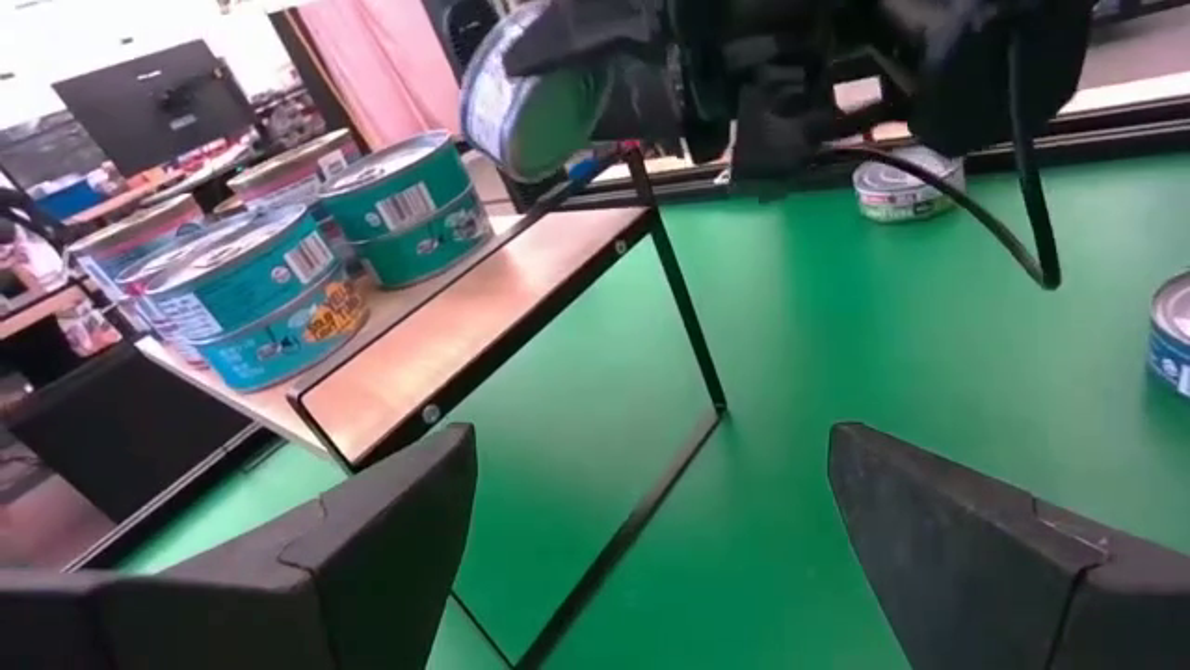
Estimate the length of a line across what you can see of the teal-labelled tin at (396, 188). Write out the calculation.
True size ≈ 7.6 cm
Edge pixels: (334, 216), (460, 160)
Apparent size = √((460 − 334)² + (216 − 160)²) = 138 px
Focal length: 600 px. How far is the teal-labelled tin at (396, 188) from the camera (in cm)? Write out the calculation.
Depth = focal length × true size / apparent size = 600 × 7.6 / 138 = 33.0 cm
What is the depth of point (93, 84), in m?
3.118
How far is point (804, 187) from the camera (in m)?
0.615
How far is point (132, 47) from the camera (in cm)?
330.3
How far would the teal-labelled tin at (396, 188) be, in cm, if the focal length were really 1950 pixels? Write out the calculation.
Depth = focal length × true size / apparent size = 1950 × 7.6 / 138 = 107.4 cm
